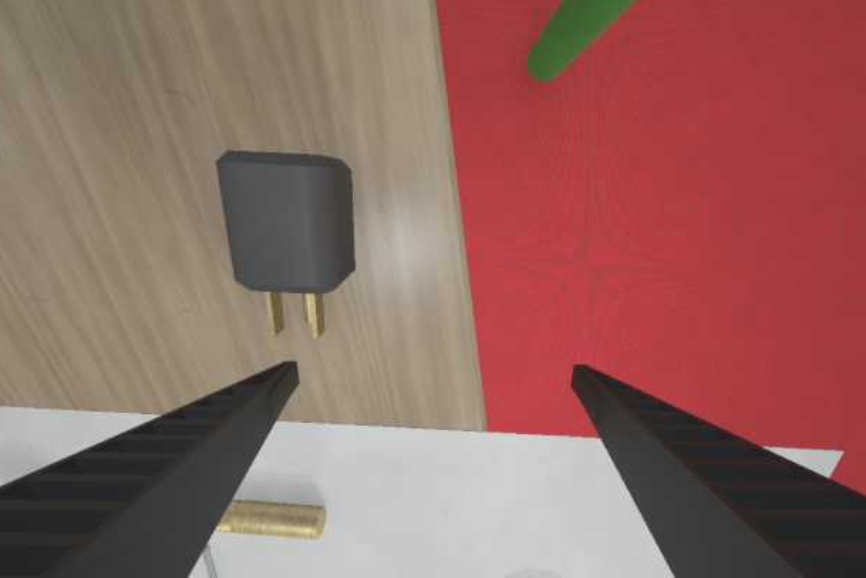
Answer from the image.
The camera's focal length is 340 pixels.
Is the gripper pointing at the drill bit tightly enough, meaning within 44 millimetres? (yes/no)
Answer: no
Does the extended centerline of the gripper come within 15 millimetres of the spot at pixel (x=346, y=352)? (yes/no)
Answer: no
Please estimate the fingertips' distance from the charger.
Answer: Distance is 66 millimetres.
